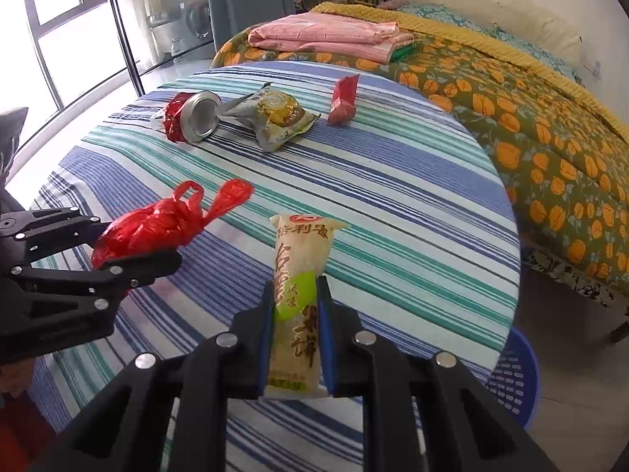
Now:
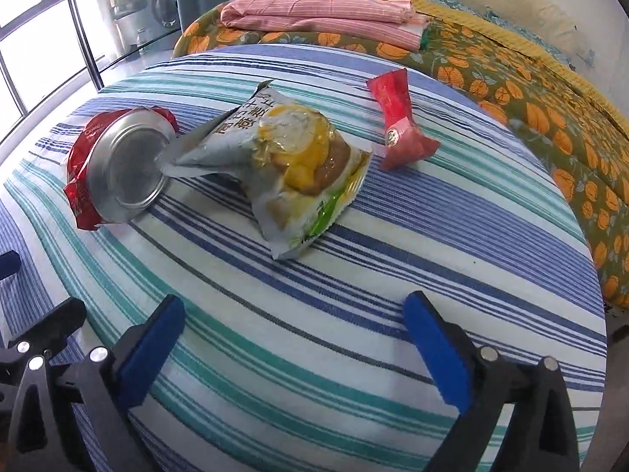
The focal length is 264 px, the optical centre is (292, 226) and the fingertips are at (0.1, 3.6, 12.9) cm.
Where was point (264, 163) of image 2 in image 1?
[261, 113]
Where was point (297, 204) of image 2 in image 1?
[274, 129]
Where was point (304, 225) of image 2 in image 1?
[277, 138]
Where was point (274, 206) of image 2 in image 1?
[264, 130]
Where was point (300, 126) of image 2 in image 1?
[279, 100]
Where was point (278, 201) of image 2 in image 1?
[266, 128]
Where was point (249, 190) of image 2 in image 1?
[255, 128]
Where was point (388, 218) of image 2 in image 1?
[323, 142]
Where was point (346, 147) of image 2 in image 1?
[303, 110]
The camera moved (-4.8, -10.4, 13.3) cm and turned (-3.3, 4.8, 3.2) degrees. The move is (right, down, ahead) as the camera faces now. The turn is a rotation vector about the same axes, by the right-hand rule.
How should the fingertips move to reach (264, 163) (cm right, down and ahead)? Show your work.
In image 1: (261, 113)
Lens distortion: too large to triangulate
Depth by eye ≈ 11.6 cm
Right of the camera = (x − centre x) × depth / focal length = (264 − 292) × 11.6 / 264 = -1.2 cm
Down from the camera = (y − centre y) × depth / focal length = (163 − 226) × 11.6 / 264 = -2.8 cm
From the fingertips = (right, down, depth) − fingertips = (-1.2, -2.8, 11.6) − (0.1, 3.6, 12.9) = (-1.3, -6.4, -1.3) cm
Is that point where the fingertips would close? no
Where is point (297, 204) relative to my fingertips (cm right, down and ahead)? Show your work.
In image 1: (274, 129)
Lens distortion: too large to triangulate
Depth by eye ≈ 11.8 cm
Right of the camera = (x − centre x) × depth / focal length = (297 − 292) × 11.8 / 264 = 0.2 cm
Down from the camera = (y − centre y) × depth / focal length = (204 − 226) × 11.8 / 264 = -1.0 cm
From the fingertips = (right, down, depth) − fingertips = (0.2, -1.0, 11.8) − (0.1, 3.6, 12.9) = (0.1, -4.6, -1.1) cm
Is that point where the fingertips would close? no
